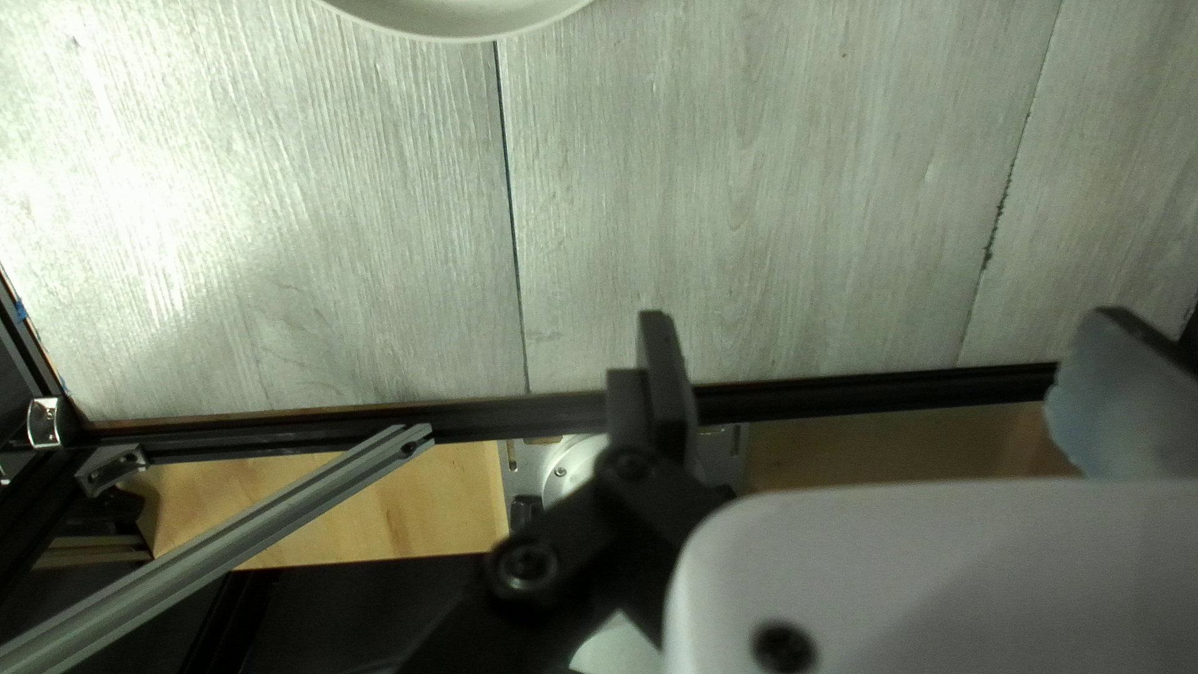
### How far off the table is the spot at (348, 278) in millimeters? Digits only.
0

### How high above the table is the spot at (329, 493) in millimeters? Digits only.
71

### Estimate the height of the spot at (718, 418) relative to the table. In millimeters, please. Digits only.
19

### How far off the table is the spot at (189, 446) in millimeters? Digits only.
16

